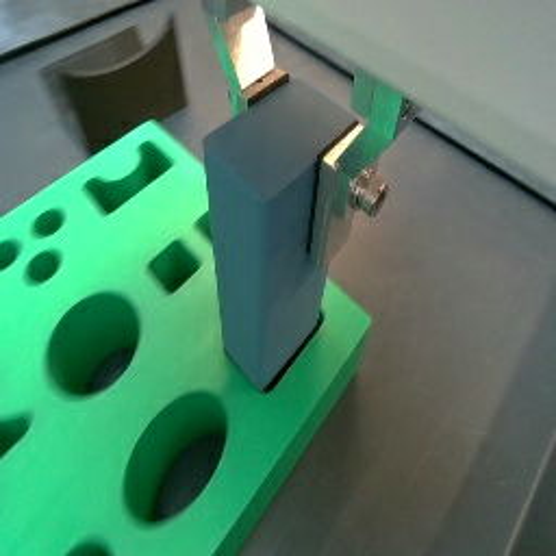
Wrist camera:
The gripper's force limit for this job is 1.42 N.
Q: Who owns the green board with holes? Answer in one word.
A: Unknown
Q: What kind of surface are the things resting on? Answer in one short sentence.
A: They are resting on a smooth, flat grey surface.
Q: How far off is the green board at (131, 370) from the point at (305, 515) (mm)?
A: Just about 117 millimeters.
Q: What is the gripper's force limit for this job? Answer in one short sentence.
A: The gripper's force limit is 1.42 N.
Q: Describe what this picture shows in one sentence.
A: A metal gripper holds a dark blue-grey rectangular block in a matching hole of a green board with variously shaped holes, while a dark curved-edged piece sits on the grey surface behind it.
